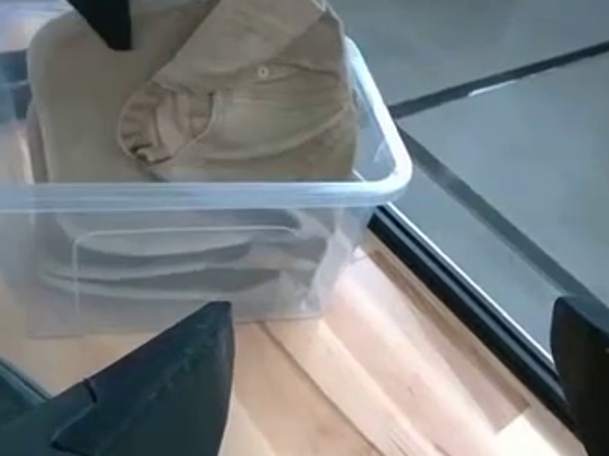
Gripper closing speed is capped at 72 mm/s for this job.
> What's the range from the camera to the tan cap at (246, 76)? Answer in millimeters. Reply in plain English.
Relative to the camera, the tan cap at (246, 76) sits at a depth of 391 mm.
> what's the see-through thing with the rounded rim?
a clear plastic bin
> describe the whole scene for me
A clear plastic bin holding tan fabric items, with what looks like a cap on top, sits on a light wood-look surface. Dark gripper fingers show at the bottom left and right edge. A black strip separates the wood surface from a grey tiled area on the right.
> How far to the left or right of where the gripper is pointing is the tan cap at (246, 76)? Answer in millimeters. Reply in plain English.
Lining my fingers up with the tan cap at (246, 76) takes a sideways move of 77 mm to the left.
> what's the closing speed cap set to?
The closing speed cap is 72 mm/s.
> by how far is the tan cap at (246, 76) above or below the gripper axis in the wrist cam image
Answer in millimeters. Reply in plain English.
In the end effector frame, the vertical misalignment between the approach axis and the tan cap at (246, 76) is 13 mm up.
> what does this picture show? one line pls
A wrist-camera view of tan fabric items in an open container on a wood-look surface, with dark gripper fingers at the edges.
